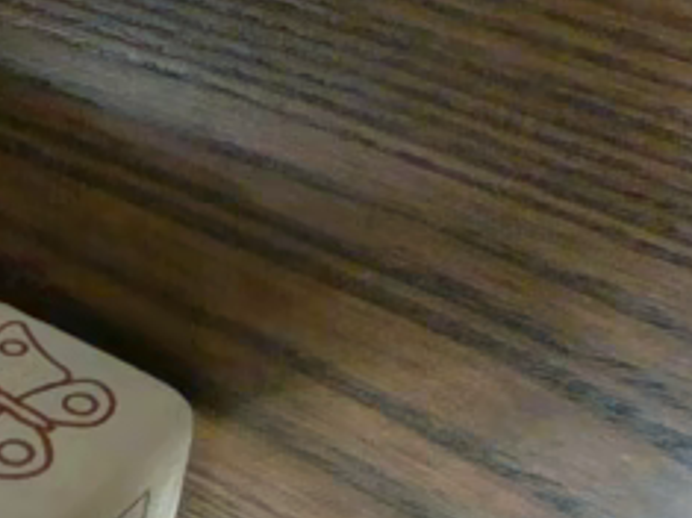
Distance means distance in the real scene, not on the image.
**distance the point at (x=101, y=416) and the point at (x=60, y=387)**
0.6 cm.

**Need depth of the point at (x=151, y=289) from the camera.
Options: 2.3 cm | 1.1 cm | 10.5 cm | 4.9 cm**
10.5 cm

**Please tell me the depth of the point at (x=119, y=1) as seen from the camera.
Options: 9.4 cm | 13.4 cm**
9.4 cm

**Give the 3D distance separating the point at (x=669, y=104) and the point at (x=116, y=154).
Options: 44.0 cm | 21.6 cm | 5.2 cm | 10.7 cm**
5.2 cm

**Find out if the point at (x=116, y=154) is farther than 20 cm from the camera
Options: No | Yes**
No

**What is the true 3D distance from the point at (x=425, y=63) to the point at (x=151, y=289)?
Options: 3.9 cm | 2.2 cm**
3.9 cm

